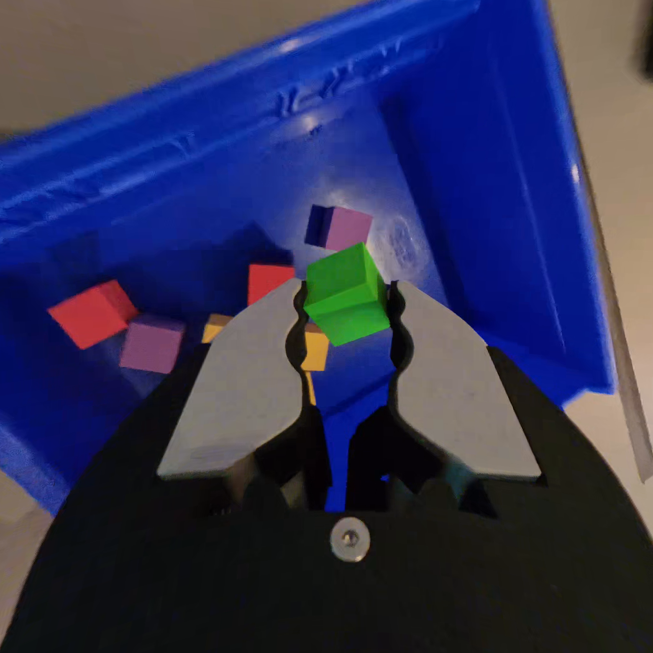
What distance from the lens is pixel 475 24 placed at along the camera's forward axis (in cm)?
13.6

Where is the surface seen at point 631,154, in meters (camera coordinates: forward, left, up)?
(0.255, -0.256, 0.145)

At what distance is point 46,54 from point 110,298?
12.4 centimetres

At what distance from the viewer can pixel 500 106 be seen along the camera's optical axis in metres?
0.148

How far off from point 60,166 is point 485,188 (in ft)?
0.636

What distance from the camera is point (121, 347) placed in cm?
21.8

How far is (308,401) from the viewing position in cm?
7.9

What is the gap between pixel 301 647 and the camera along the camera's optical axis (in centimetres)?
4.3

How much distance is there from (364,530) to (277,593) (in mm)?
14

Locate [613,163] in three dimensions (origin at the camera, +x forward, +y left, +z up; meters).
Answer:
(0.254, -0.239, 0.137)

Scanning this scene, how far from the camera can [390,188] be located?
0.222 metres

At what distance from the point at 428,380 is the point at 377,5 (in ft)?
0.404

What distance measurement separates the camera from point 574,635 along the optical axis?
4.2cm

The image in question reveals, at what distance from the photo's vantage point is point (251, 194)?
0.206 metres

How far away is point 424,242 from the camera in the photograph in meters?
0.238

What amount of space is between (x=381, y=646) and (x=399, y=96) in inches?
9.86

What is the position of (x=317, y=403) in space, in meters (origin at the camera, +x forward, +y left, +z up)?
(0.258, 0.005, -0.055)

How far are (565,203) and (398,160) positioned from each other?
0.109m
